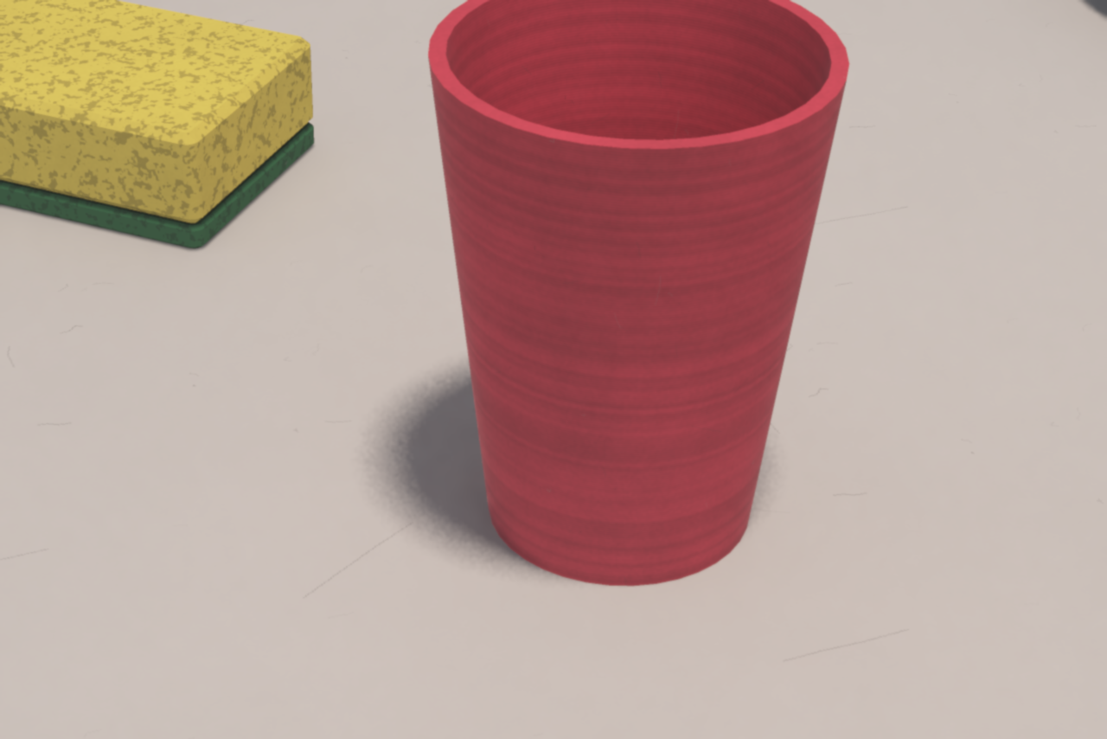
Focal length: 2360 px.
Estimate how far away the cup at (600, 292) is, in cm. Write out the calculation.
Real size ≈ 5.9 cm
Opposite edges: (459, 292), (798, 292)
Apparent size = 798 − 459 = 339 px
Distance from the camera = focal length × real size ÷ apparent size = 2360 × 5.9 ÷ 339 = 41.1 cm
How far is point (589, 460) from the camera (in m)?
0.411
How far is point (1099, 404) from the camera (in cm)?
48.2
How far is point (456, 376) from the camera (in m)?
0.486
